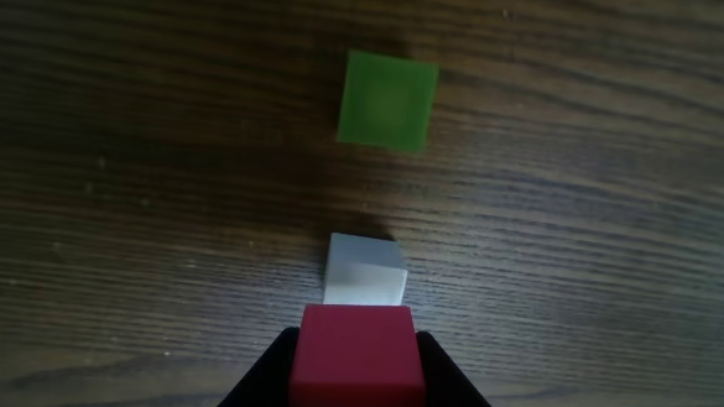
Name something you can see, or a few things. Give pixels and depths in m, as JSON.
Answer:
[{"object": "white plastic cube", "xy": [365, 272], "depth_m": 0.131}, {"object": "red plastic cube", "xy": [357, 350], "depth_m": 0.082}]

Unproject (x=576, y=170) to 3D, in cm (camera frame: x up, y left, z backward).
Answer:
(1.3, -8.1, -15.4)

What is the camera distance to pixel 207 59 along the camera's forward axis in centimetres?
13.6

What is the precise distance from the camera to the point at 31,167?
0.141 m

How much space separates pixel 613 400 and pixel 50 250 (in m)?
0.245

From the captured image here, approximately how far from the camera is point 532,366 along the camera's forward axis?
174 millimetres

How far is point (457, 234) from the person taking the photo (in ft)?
0.516

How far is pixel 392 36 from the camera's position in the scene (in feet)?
0.453

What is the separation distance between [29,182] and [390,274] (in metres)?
0.134

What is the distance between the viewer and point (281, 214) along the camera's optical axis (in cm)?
15.1

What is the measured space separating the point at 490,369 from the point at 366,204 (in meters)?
0.092

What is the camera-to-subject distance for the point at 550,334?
17.1 cm

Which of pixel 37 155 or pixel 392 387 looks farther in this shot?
pixel 37 155

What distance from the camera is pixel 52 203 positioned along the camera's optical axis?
0.144 m

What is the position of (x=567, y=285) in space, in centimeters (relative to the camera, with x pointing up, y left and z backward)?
(-3.4, -8.4, -16.6)

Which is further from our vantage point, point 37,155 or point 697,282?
point 697,282

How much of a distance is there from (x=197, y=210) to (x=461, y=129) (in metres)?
0.102
